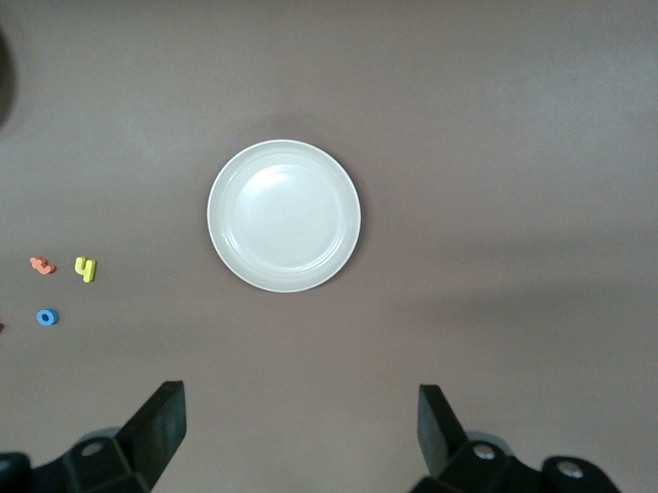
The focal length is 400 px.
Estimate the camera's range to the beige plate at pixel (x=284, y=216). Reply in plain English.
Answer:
From the viewpoint of this photo, the beige plate at pixel (x=284, y=216) is 531 millimeters away.
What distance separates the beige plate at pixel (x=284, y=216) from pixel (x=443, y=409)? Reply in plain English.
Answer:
Taking depth into account, the beige plate at pixel (x=284, y=216) and pixel (x=443, y=409) are 427 millimeters apart.
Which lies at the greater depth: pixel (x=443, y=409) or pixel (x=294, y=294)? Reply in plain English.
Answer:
When pixel (x=443, y=409) and pixel (x=294, y=294) are compared by camera distance, the farther is pixel (x=294, y=294).
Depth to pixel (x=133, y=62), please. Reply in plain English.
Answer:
The camera sees pixel (x=133, y=62) at a depth of 509 millimeters.
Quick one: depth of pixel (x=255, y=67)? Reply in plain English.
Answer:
The scene depth at pixel (x=255, y=67) is 503 millimeters.
